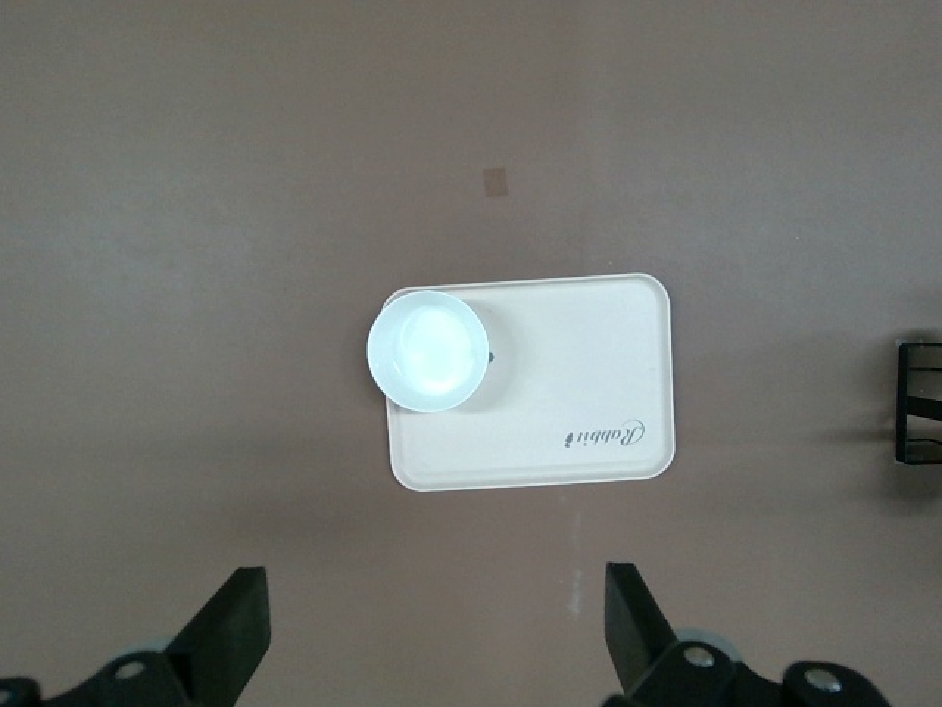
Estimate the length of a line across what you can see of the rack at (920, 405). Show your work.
Real size ≈ 13.0 cm
Edges: (918, 342), (918, 464)
Apparent size = 464 − 342 = 122 px
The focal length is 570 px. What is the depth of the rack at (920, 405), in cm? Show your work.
Depth = focal length × real size ÷ apparent size = 570 × 13.0 ÷ 122 = 60.7 cm
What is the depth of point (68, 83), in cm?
60.1
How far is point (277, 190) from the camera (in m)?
0.60
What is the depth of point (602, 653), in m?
0.63
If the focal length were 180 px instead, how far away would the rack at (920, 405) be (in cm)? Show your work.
Depth = focal length × real size ÷ apparent size = 180 × 13.0 ÷ 122 = 19.2 cm
